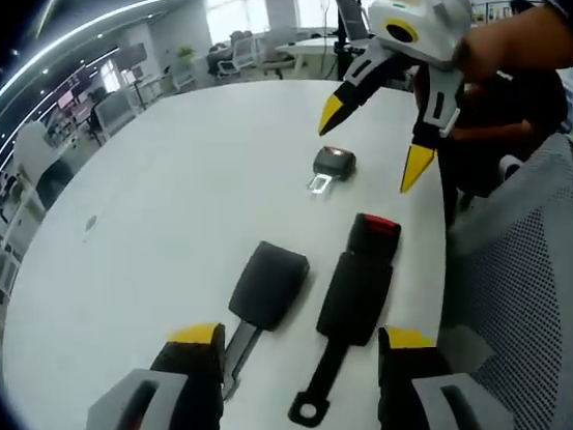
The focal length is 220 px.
Q1. What's the depth to the surface at <258, 252>? Use mm. Leave out the unit.
A1. 198

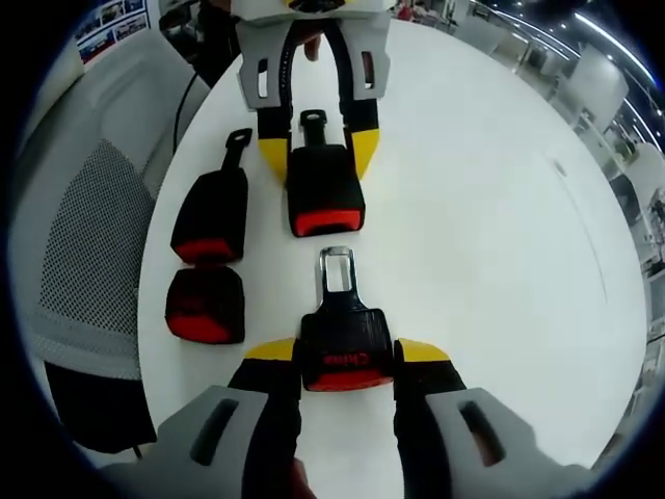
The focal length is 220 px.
Q2. What's the depth to the surface at <514, 177>? Use mm. Leave out the unit.
A2. 213

